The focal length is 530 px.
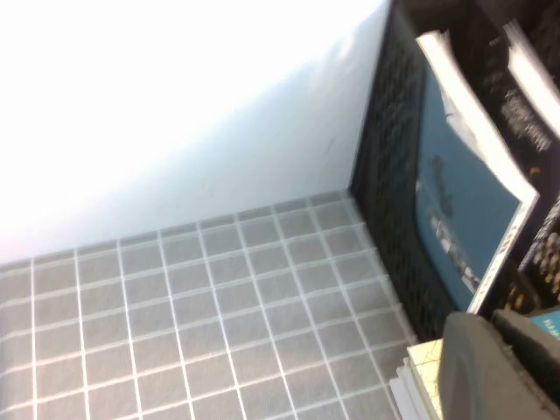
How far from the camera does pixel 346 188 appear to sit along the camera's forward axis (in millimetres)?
720

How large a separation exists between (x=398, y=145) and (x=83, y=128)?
31.2cm

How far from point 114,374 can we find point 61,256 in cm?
17.4

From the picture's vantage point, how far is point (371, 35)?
528 millimetres

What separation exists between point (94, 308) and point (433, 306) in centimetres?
37.3

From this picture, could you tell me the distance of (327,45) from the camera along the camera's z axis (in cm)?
52.3

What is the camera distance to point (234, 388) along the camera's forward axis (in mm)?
556

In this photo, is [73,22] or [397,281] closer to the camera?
[73,22]

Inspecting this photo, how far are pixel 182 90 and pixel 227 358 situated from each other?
285 millimetres

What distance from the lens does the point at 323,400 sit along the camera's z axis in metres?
0.552

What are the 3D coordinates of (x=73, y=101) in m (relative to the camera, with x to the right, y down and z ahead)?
(-0.187, -0.110, 0.492)

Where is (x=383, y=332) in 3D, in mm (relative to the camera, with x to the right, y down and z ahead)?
(121, 125, 604)

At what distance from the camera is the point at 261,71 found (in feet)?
1.721

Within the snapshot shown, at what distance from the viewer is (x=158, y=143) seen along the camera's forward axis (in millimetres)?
561

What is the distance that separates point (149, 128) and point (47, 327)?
0.250 metres

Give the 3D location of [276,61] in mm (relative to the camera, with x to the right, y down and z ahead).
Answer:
(0, -157, 521)

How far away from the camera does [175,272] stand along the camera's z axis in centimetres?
64.5

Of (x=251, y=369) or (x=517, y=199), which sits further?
(x=251, y=369)

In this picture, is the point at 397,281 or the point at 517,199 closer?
the point at 517,199

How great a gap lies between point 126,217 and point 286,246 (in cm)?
20.0

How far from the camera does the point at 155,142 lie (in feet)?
1.830
